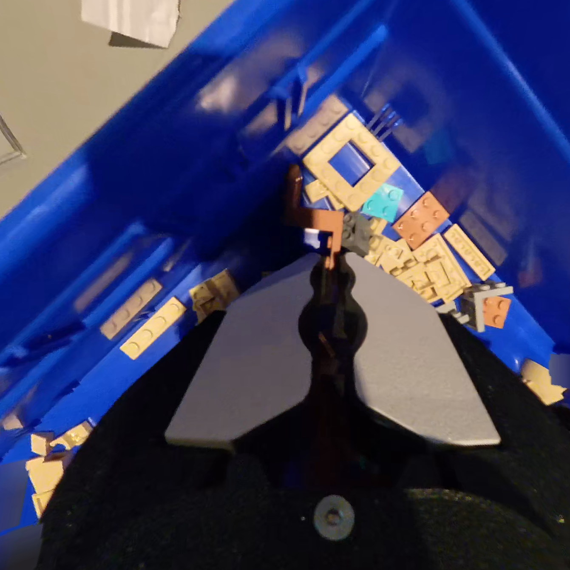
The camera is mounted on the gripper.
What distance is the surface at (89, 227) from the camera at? It's about 7.1 cm away.
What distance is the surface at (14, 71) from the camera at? It's about 15.4 cm away.
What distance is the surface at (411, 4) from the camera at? It's about 8.9 cm away.
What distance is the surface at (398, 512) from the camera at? It's about 4.9 cm away.
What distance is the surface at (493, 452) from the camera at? It's about 5.8 cm away.
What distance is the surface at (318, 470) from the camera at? It's about 16.2 cm away.
